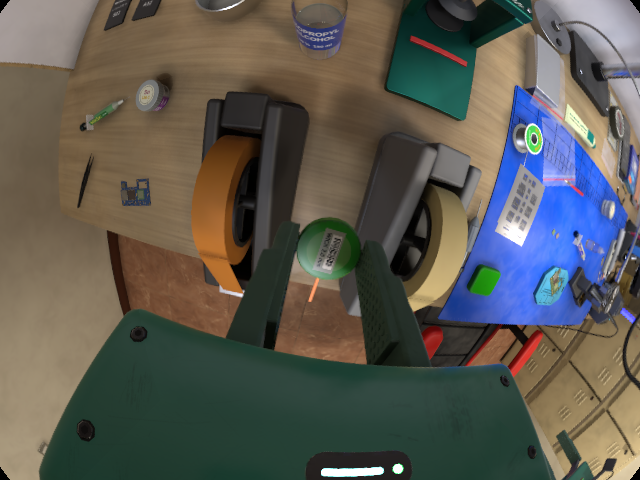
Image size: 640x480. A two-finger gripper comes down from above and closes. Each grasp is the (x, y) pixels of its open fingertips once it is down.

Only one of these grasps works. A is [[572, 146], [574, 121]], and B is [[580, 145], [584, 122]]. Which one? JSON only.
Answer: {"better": "B", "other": "finger_hits_object"}

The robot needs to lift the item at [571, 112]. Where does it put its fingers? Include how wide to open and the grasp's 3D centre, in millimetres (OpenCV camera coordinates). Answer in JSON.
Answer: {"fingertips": [[578, 143], [580, 115]], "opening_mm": 60, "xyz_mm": [492, -209, 212]}

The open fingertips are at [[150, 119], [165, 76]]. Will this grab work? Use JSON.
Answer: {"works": true}

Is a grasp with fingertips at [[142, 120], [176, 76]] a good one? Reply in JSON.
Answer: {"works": true}

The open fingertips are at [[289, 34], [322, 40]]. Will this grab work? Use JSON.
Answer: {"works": false, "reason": "finger_hits_object"}

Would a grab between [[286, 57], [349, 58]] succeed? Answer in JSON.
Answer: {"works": false, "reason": "slips"}

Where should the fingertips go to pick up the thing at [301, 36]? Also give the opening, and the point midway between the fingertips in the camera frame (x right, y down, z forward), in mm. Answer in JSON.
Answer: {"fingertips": [[288, 38], [349, 39]], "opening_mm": 59, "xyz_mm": [-1, -193, 168]}

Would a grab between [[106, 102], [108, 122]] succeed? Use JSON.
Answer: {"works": true}

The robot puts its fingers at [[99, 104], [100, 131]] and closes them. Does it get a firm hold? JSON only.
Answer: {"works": true}

